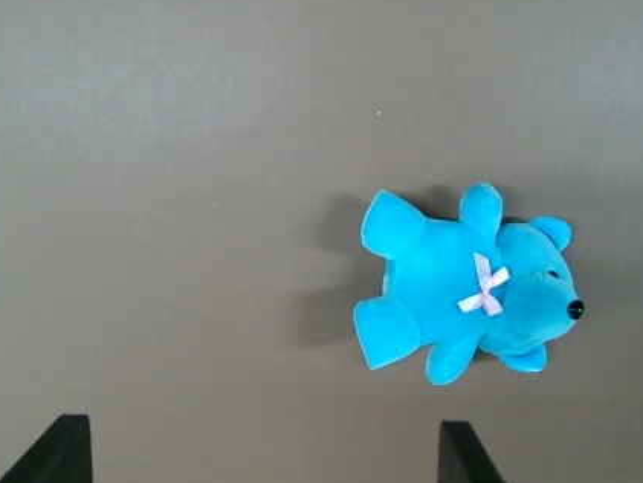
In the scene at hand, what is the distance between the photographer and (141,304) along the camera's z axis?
21.91 inches

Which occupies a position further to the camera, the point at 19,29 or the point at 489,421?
the point at 489,421

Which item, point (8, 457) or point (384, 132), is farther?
point (8, 457)

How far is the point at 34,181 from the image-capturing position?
1.751 ft

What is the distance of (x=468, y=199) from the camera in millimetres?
521

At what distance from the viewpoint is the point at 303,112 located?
20.54 inches

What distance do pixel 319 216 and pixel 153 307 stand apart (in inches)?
7.10

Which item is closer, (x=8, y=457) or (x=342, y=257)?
(x=342, y=257)

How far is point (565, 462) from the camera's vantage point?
581 millimetres

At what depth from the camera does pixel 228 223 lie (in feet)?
1.779

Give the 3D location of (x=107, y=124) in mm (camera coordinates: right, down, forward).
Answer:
(-192, -105, 524)

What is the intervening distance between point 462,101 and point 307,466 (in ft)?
1.236

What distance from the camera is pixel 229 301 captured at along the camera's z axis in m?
0.556

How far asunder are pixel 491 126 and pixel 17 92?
42.2 cm

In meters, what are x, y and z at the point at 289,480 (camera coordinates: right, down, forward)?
(-0.032, 0.237, 0.591)

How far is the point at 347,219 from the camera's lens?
1.789ft

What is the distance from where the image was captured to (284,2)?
0.504 metres

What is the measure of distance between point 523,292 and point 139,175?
0.353 meters

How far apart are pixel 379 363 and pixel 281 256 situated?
0.427ft

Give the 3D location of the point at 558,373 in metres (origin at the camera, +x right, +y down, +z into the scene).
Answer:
(0.223, 0.124, 0.566)

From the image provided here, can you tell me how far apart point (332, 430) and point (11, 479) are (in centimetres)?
49.1
